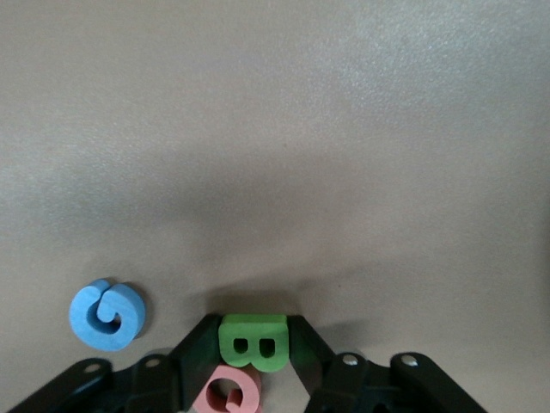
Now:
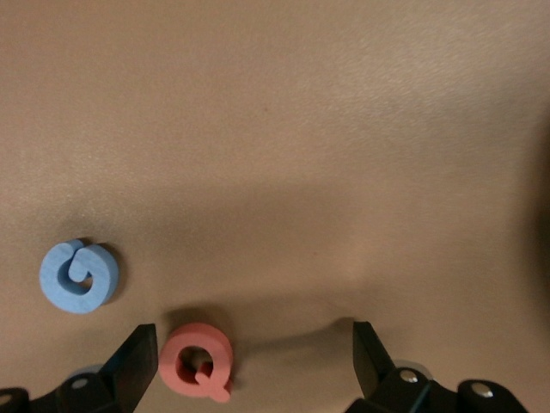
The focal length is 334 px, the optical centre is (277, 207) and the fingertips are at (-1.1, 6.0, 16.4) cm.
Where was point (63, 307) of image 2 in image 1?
[94, 346]
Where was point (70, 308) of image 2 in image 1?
[101, 346]
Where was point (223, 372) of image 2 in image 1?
[252, 401]
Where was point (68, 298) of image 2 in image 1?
[98, 338]
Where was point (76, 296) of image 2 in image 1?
[106, 335]
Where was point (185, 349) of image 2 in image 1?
[215, 380]
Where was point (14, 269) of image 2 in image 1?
[44, 310]
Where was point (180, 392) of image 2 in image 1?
out of view
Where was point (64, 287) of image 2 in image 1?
[94, 328]
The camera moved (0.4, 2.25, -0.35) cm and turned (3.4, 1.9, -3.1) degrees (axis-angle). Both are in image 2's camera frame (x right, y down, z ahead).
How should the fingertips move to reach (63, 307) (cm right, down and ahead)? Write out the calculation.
Match in image 1: (94, 346)
Lens distortion: small
Without the rotation = (94, 346) rotated by (-3.4, -1.9, 3.1) degrees = (66, 362)
Parallax in y = 362 − 307 = 55 px
Pixels from centre = 362 − 207 = 155 px
Depth = (focal length × move down − pixels from centre × move ahead) / parallax = (334 × 2.25 − 155 × (-0.35)) / 55 = (751.5 − (-54.25)) / 55 = 805.75 / 55 = 14.7 cm
Right of the camera = (x − centre x) × depth / focal length = (63 − 277) × 14.7 / 334 = -9.4 cm
Down from the camera = (y − centre y) × depth / focal length = (307 − 207) × 14.7 / 334 = 4.4 cm
Offset = (right, down, depth) − fingertips = (-9.4, 4.4, 14.7) − (-1.1, 6.0, 16.4) = (-8.3, -1.6, -1.7) cm
Would the fingertips close on that exact spot? no
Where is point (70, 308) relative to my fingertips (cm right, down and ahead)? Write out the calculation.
Match in image 1: (101, 346)
Lens distortion: small
Without the rotation = (101, 346) rotated by (-3.4, -1.9, 3.1) degrees = (73, 362)
Parallax in y = 362 − 308 = 54 px
Pixels from centre = 362 − 207 = 155 px
Depth = (focal length × move down − pixels from centre × move ahead) / parallax = (334 × 2.25 − 155 × (-0.35)) / 54 = (751.5 − (-54.25)) / 54 = 805.75 / 54 = 14.9 cm
Right of the camera ≈ -9.4 cm
Down from the camera ≈ 4.5 cm
Offset = (right, down, depth) − fingertips = (-9.4, 4.5, 14.9) − (-1.1, 6.0, 16.4) = (-8.3, -1.5, -1.5) cm
Would the fingertips close on that exact spot? no
